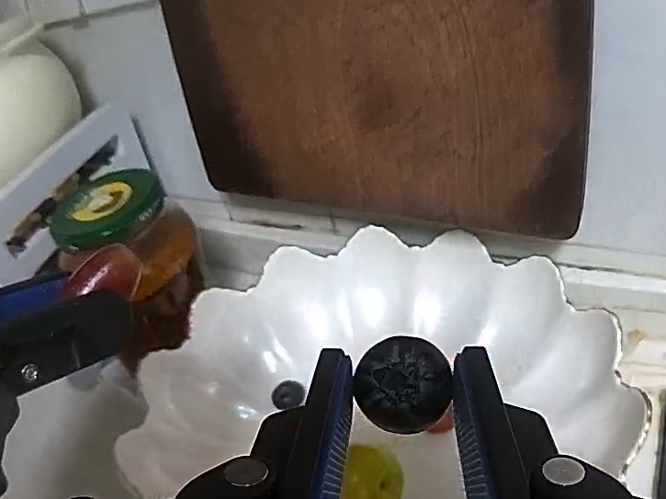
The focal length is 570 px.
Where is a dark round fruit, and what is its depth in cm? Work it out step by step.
Position in the image: (400, 381)
Edges: (369, 419), (439, 349)
Apparent span = √((439 - 369)² + (419 - 349)²) = 99 px
Physical span ≈ 2.2 cm
Depth = focal length × physical span / apparent span = 570 × 2.2 / 99 = 12.7 cm
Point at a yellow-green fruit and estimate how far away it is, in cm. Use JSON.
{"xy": [375, 477], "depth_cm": 26.2}
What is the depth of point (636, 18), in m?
0.266
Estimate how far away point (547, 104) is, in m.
0.278
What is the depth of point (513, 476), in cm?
7.6
